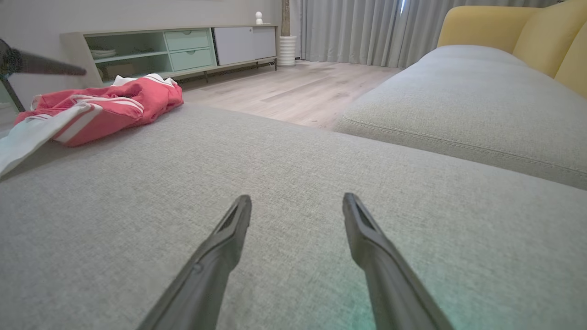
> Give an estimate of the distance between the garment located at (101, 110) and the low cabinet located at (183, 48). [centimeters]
206.2 centimeters
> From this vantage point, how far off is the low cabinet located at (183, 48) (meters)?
1.843 meters
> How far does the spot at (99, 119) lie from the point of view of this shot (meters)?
0.227 meters
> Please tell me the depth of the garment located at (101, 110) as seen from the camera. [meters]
0.222 meters
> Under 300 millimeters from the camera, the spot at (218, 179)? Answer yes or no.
yes
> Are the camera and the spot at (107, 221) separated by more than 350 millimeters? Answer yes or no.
no
